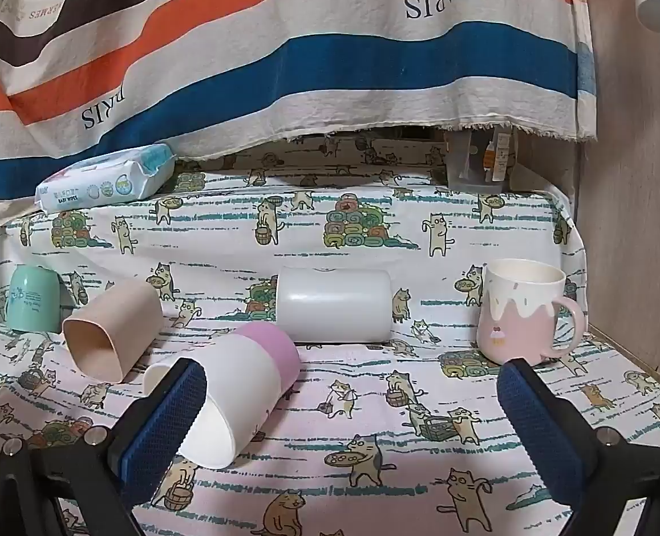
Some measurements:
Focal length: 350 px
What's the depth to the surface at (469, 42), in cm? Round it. Roughly 29cm
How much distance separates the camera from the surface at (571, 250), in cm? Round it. Roughly 39cm
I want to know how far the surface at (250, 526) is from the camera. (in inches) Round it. Roughly 6in
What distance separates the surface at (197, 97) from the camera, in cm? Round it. Roughly 40cm
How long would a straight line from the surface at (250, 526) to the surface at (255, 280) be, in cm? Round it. Roughly 30cm
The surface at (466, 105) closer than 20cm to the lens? No
